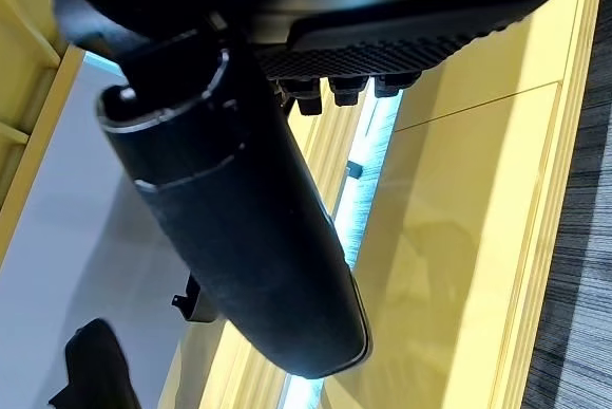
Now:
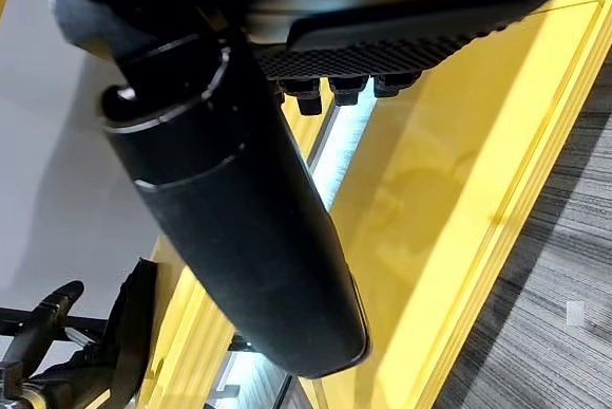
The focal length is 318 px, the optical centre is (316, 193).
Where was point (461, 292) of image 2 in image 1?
[499, 372]
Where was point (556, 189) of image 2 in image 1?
[569, 249]
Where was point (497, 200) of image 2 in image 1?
[512, 268]
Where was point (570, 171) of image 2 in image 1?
[577, 230]
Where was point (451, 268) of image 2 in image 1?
[483, 347]
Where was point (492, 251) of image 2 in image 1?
[520, 322]
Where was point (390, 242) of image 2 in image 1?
[415, 323]
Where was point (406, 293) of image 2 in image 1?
[442, 380]
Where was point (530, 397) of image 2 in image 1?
out of view
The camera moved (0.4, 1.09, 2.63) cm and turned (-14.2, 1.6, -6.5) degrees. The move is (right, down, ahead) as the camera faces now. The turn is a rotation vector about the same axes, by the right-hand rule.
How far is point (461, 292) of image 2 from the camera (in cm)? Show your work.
In image 1: (499, 372)
Lens distortion: small
With the camera's turn undone = (499, 372) rotated by (14.2, -1.6, 6.5) degrees = (455, 294)
Shift in x = 455 - 461 = -6 px, too small to triangulate
Depth by eye ≈ 40.9 cm
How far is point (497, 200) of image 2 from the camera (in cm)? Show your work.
In image 1: (512, 268)
Lens distortion: small
With the camera's turn undone = (512, 268) rotated by (14.2, -1.6, 6.5) degrees = (489, 207)
Shift in x = 489 - 497 = -8 px, too small to triangulate
Depth by eye ≈ 42.7 cm
